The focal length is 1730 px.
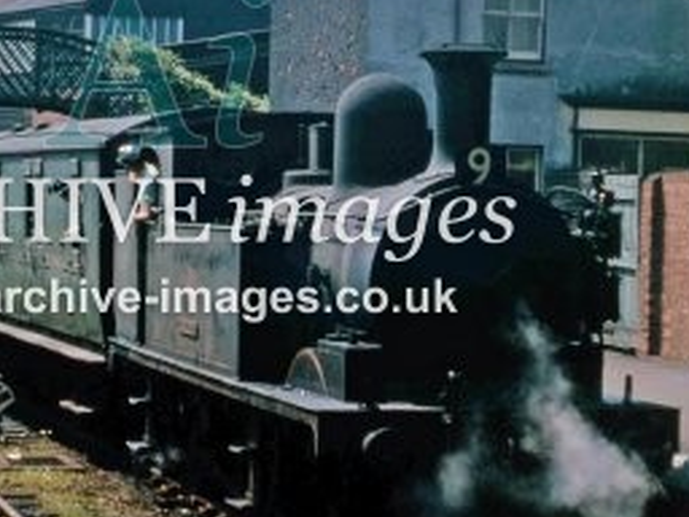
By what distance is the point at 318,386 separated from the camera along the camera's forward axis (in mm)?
9462

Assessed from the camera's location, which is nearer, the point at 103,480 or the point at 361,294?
the point at 361,294

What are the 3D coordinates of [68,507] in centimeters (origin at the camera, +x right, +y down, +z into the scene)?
(-183, 166, 1148)

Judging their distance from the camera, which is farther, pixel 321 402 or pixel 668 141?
pixel 668 141

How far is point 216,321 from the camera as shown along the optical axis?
10.4 metres

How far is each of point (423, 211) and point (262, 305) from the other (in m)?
1.29

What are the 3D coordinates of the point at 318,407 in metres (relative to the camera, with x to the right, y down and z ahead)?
(-0.13, 0.76, 8.92)

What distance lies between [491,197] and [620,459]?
1539mm

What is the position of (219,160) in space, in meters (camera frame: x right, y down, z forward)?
(-0.83, -0.65, 11.46)

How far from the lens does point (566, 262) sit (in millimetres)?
9612

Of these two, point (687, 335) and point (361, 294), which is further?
point (687, 335)

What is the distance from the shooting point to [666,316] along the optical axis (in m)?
19.3

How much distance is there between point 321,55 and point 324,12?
0.81 metres

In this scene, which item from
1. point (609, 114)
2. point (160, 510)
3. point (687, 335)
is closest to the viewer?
point (160, 510)

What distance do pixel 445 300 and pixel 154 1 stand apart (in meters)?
44.3

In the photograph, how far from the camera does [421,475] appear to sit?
9263 mm

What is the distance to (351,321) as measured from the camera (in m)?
9.50

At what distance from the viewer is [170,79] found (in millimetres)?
34463

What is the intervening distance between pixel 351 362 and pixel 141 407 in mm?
3756

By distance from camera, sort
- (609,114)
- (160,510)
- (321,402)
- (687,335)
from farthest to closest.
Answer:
(609,114) > (687,335) > (160,510) > (321,402)

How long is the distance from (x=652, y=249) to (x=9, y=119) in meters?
37.1

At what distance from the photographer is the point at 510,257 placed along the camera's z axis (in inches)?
374

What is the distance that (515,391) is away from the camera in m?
9.34
